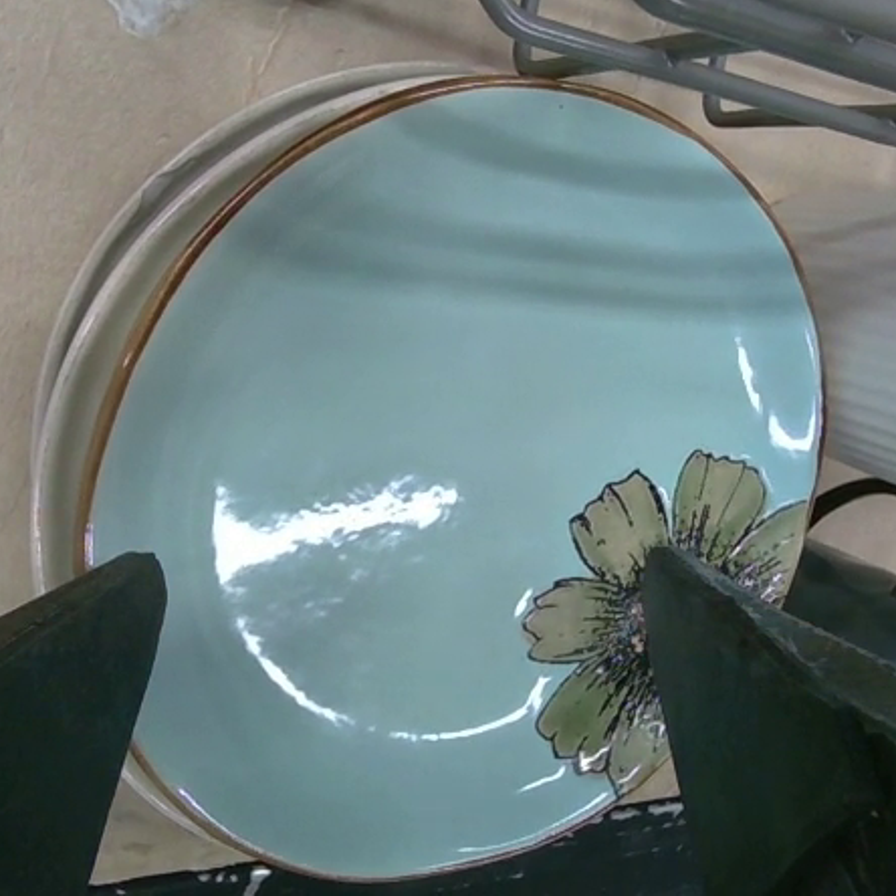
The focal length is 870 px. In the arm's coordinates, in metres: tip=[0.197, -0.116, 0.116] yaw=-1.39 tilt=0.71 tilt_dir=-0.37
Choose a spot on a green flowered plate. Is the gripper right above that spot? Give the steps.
Green flowered plate: pixel (428, 392)
Going straight down, the gripper lands at: (313, 477)
Gap right in the image ~ 0.030 m
Gap up in the image ~ 0.017 m
Image right, in the arm's axes = (cos(yaw), sin(yaw)) = (cos(-1.39), sin(-1.39)) = (0.180, -0.984)
Image up, in the arm's axes = (-sin(yaw), cos(yaw)) = (0.984, 0.180)
Move = gap right * image right + gap up * image up = 0.030 * (0.180, -0.984) + 0.017 * (0.984, 0.180) = (0.022, -0.026) m
New position = tip + move = (0.197, -0.116) + (0.022, -0.026) = (0.219, -0.142) m
Length of the move = sqrt(0.022**2 + (-0.026)**2) = 0.034 m
Lined up (within 0.02 m)? 0.034 >= 0.02, so no
